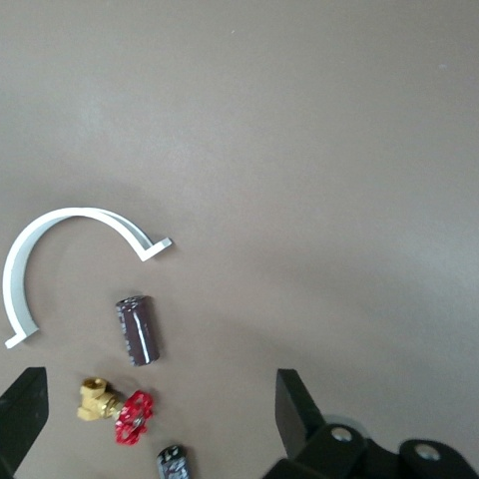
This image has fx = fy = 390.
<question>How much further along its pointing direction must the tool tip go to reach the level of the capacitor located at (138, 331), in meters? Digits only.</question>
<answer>0.20</answer>
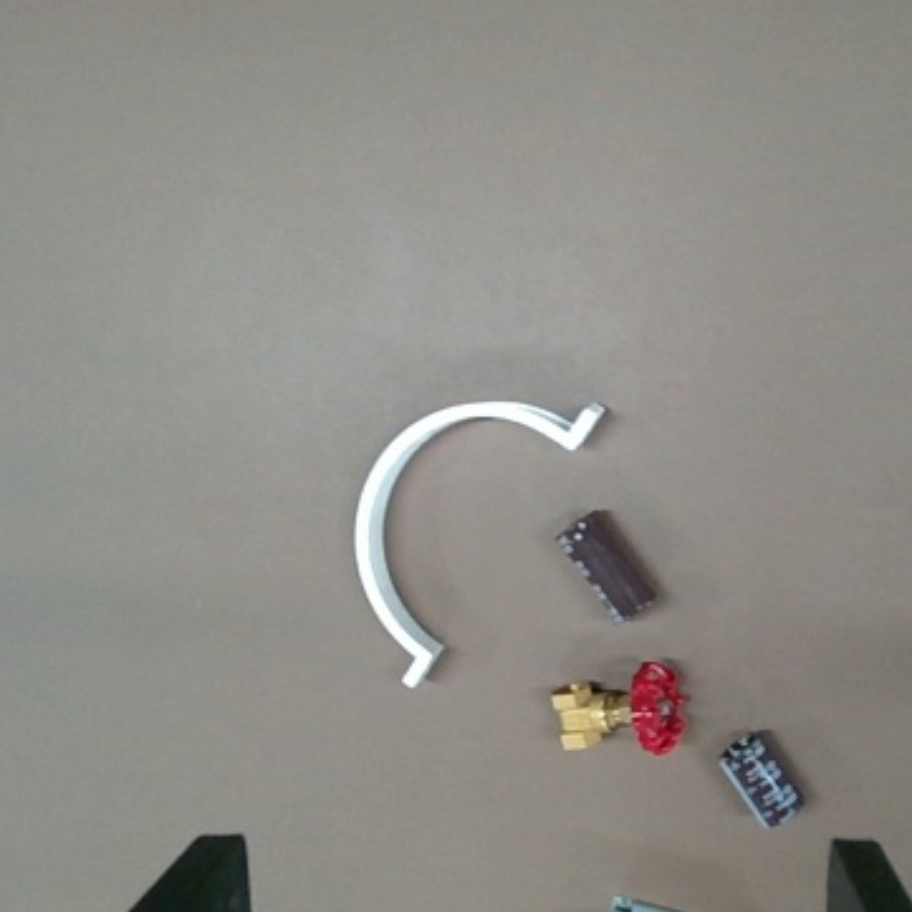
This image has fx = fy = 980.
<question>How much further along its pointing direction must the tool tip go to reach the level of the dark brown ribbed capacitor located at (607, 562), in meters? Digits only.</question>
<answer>0.39</answer>
